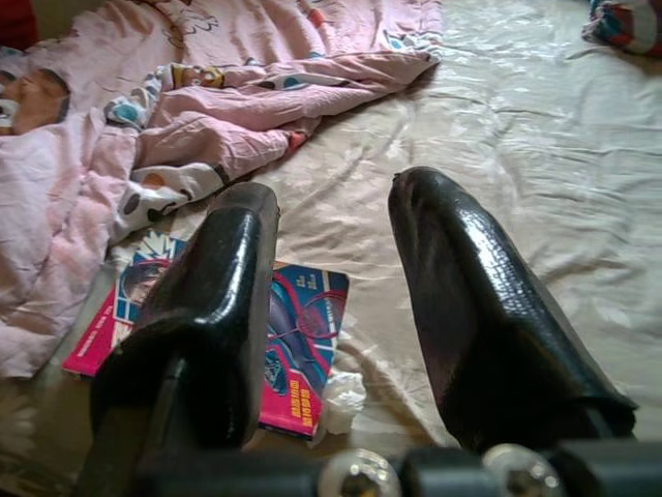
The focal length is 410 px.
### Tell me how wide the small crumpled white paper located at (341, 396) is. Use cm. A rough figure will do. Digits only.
3

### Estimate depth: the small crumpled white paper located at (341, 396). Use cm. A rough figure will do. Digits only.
31

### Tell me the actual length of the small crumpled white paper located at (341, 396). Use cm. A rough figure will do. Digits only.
4

